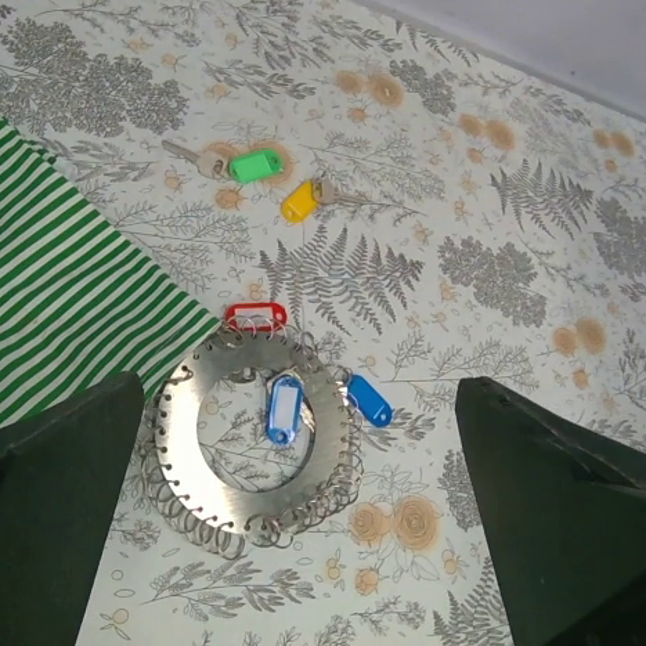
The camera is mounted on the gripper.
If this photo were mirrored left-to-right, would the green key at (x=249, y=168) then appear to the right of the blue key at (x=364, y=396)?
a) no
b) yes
b

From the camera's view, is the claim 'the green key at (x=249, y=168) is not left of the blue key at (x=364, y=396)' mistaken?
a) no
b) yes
b

